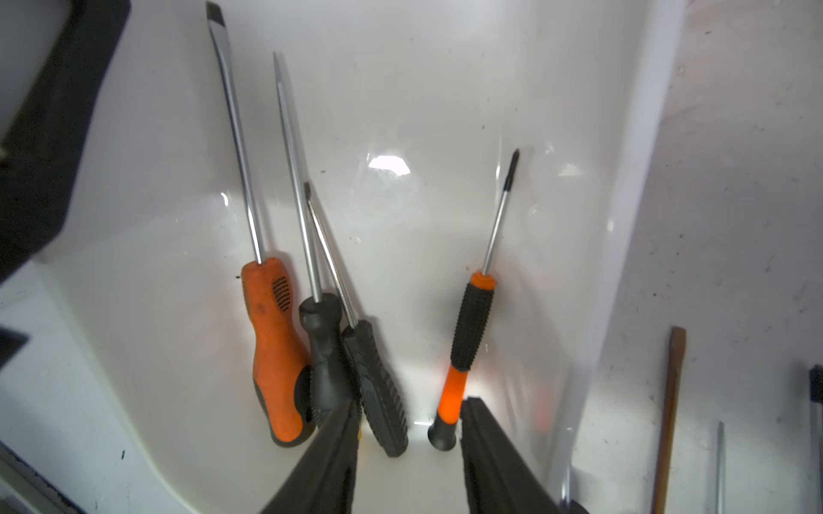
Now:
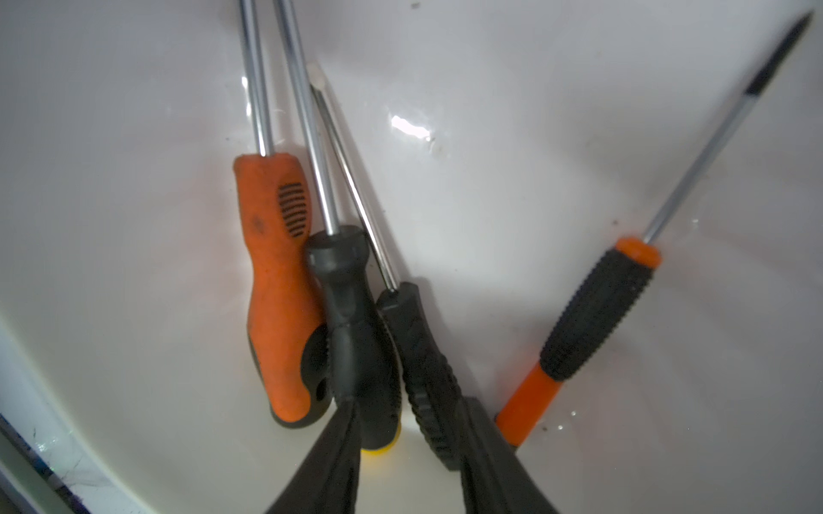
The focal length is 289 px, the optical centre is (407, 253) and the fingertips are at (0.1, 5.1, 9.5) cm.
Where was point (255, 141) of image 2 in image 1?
[253, 254]
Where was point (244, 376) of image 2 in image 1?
[249, 414]
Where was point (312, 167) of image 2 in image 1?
[292, 262]
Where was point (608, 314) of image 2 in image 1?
[478, 323]
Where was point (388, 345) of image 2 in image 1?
[357, 371]
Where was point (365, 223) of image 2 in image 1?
[338, 287]
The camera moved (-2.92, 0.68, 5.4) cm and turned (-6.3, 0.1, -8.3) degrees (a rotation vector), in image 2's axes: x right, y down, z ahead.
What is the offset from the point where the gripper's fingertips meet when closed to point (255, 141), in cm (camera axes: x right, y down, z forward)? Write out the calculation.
In image 1: (253, 254)
Lens distortion: small, but non-square pixels can throw off triangulation
Depth: about 8.8 cm
Right of the camera: about -4.7 cm
Down from the camera: about -3.2 cm
Offset = (right, down, depth) - fingertips = (-4.7, -3.2, 8.8) - (0.1, 5.1, 9.5) = (-4.8, -8.3, -0.7) cm
If I closed now, would that point be between the fingertips? no
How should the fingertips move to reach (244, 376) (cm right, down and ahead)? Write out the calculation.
In image 1: (249, 414)
Lens distortion: small, but non-square pixels can throw off triangulation
Depth: about 11.6 cm
Right of the camera: about -6.6 cm
Down from the camera: about 4.6 cm
Offset = (right, down, depth) - fingertips = (-6.6, 4.6, 11.6) - (0.1, 5.1, 9.5) = (-6.7, -0.5, 2.1) cm
If I closed now, would that point be between the fingertips? no
